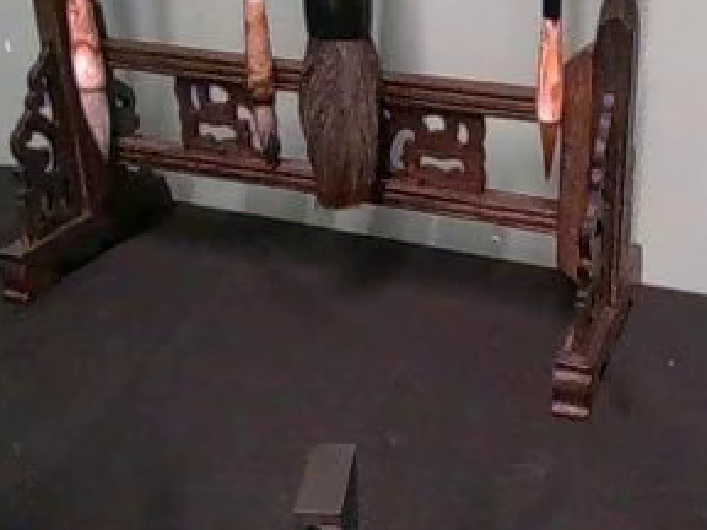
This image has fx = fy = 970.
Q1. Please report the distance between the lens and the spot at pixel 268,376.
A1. The camera is 15.3 in from the spot at pixel 268,376.

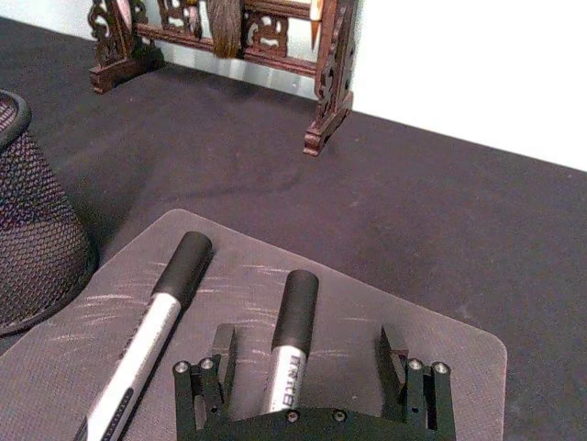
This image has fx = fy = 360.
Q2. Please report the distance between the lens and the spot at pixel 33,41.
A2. The camera is 19.4 in from the spot at pixel 33,41.

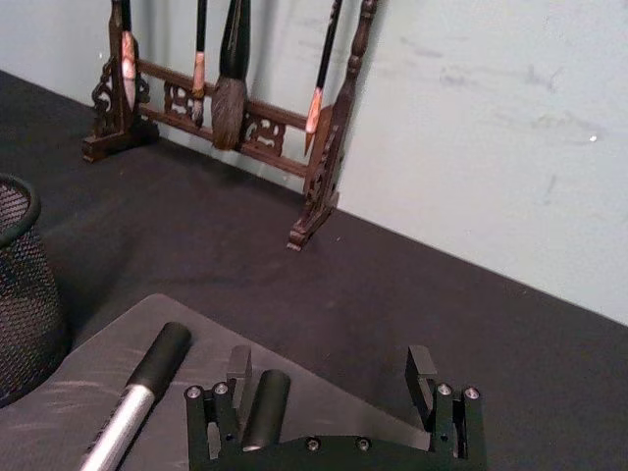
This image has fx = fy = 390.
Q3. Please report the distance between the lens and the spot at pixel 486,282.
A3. The camera is 14.7 in from the spot at pixel 486,282.

